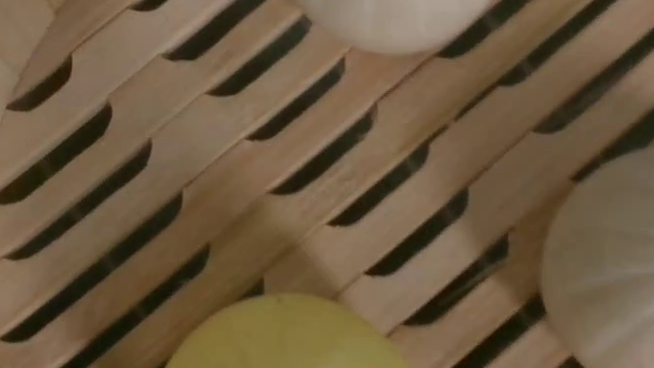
- Find the depth of the surface at x=273, y=282.
- 8.0 in
- From where this photo was taken, how far away is the surface at x=73, y=306?
- 8.0 in
- depth from camera for the surface at x=176, y=287
- 8.1 in
- What's the distance to the surface at x=572, y=129 from the camera position?
- 8.4 in
- the depth at the surface at x=27, y=243?
- 8.1 in
- please estimate depth for the surface at x=266, y=45
- 8.6 in
- Does the surface at x=523, y=138 fall at a range of less than 4 in from the camera? (Y/N)
- N
